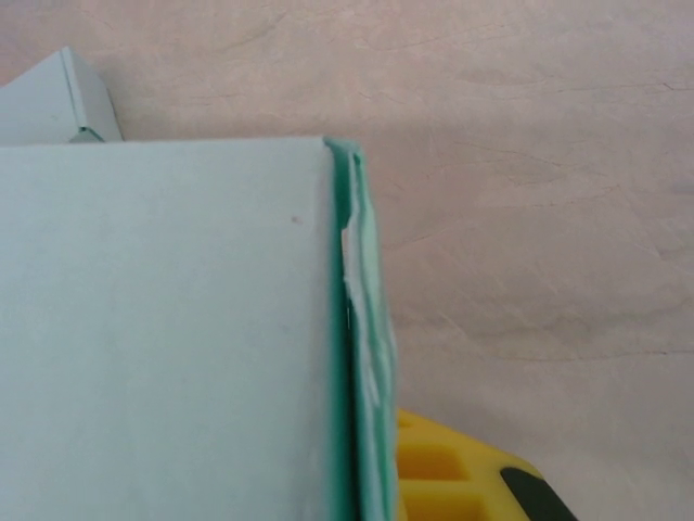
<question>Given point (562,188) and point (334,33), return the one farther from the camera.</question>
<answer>point (334,33)</answer>
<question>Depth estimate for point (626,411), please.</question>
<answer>166 mm</answer>
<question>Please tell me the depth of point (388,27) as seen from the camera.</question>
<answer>287 mm</answer>
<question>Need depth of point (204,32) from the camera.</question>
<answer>346 mm</answer>
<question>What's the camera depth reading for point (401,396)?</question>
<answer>192 mm</answer>
